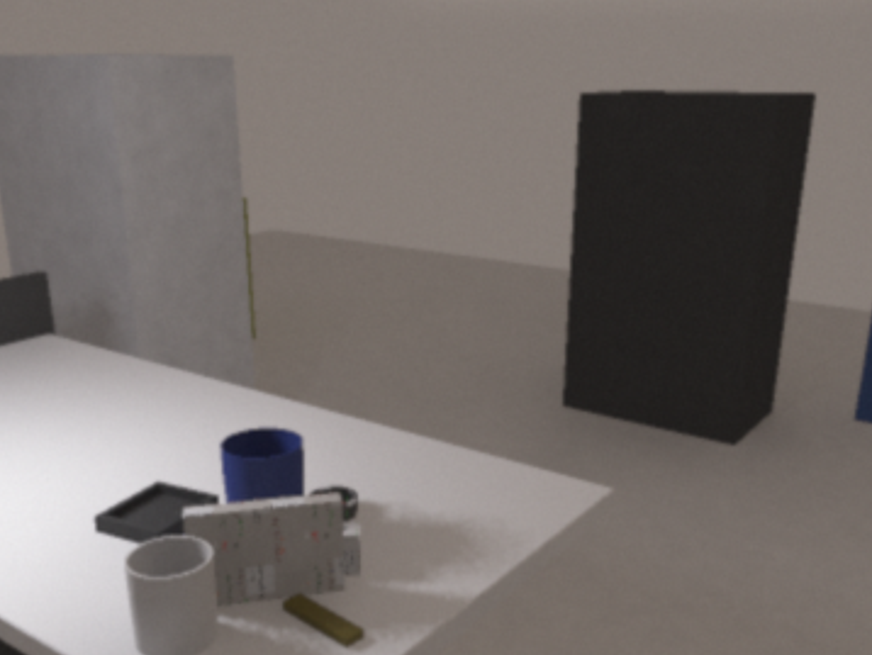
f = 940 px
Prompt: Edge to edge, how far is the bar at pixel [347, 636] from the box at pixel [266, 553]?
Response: 0.8 cm

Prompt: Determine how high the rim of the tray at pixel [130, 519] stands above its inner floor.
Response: 1.2 cm

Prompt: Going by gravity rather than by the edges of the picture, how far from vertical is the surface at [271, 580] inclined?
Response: 0°

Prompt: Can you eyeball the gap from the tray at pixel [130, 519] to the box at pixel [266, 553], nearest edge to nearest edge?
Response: 11.8 cm

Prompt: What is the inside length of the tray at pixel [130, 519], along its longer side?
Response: 9.1 cm

